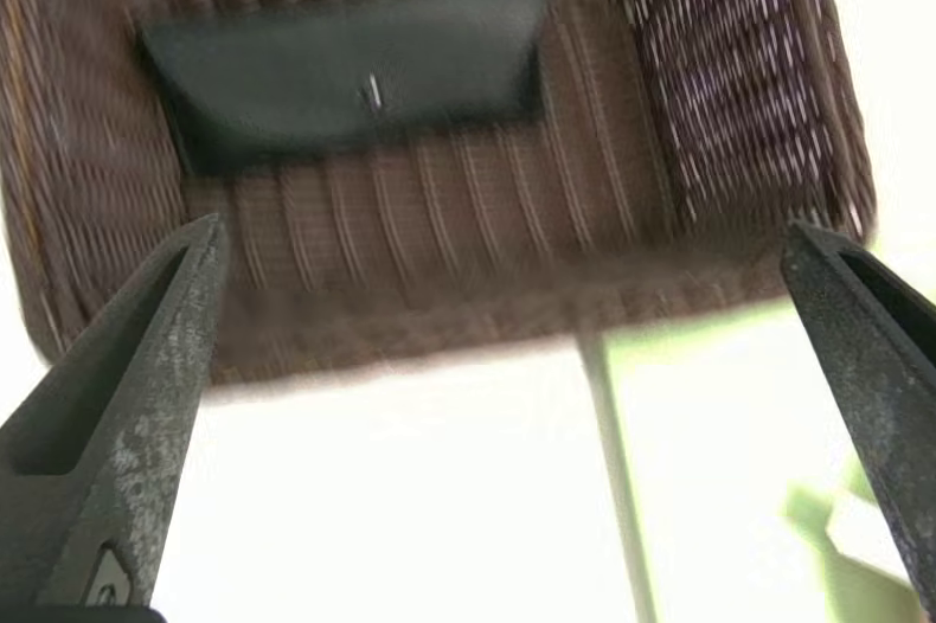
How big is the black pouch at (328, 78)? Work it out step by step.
Physical size ≈ 16.2 cm
Edge pixels: (165, 103), (536, 48)
Size in pixels = √((536 − 165)² + (103 − 48)²) = 375 px
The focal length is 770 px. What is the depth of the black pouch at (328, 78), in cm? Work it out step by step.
Distance from the camera = focal length × physical size ÷ size in pixels = 770 × 16.2 ÷ 375 = 33.3 cm
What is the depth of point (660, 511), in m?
0.341
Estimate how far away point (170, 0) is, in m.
0.332
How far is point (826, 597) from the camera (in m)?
0.338
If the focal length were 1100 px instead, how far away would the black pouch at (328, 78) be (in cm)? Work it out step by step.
Distance from the camera = focal length × physical size ÷ size in pixels = 1100 × 16.2 ÷ 375 = 47.5 cm
